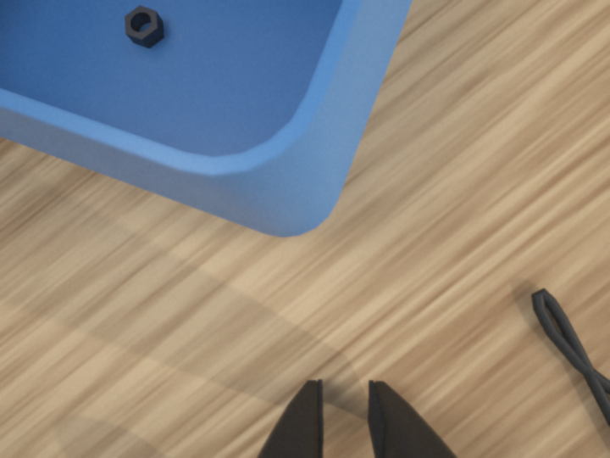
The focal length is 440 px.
Cam view up-or-down from the gripper axis for the nut: Up.
the nut depth estimate: 6.9in.
delta to point [336, 273] (gripper frame): Left 0.1in, then up 1.5in, then forward 0.6in.
planar TCP move to point [111, 423]: Left 3.3in, then down 0.5in.
the nut left/right from fingers: Left 3.1in.
fingertip approach distance point [11, 360]: 0.6in.
finger alignment to point [11, 360]: Left 4.9in, then up 0.2in.
